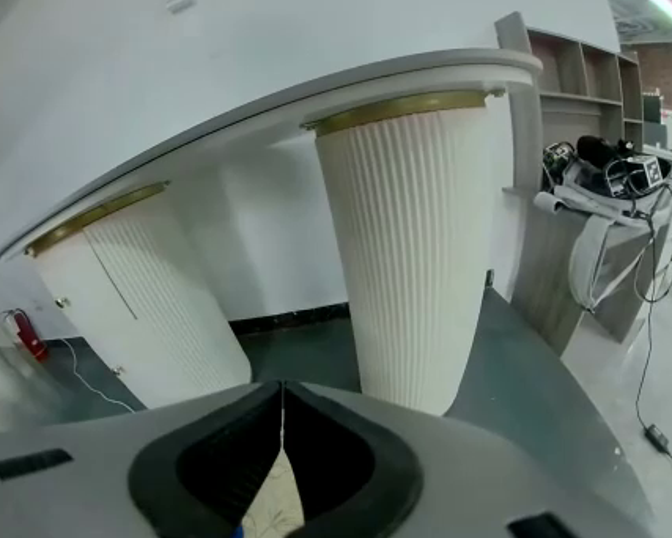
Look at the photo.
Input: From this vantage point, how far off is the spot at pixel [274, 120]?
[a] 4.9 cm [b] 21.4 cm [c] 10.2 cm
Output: [b] 21.4 cm
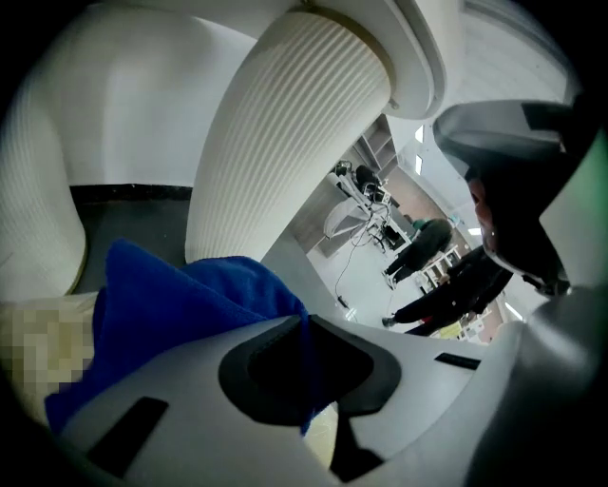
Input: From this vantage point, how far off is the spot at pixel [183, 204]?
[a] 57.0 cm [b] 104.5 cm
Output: [a] 57.0 cm
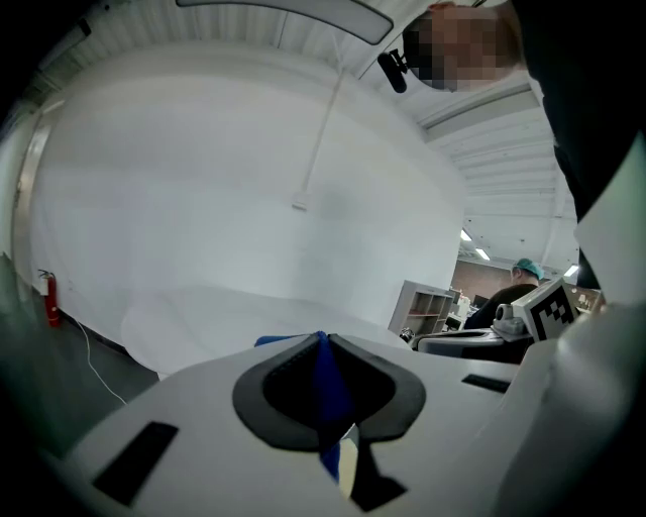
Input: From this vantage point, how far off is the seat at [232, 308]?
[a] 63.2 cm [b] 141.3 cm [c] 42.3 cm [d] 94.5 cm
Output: [a] 63.2 cm
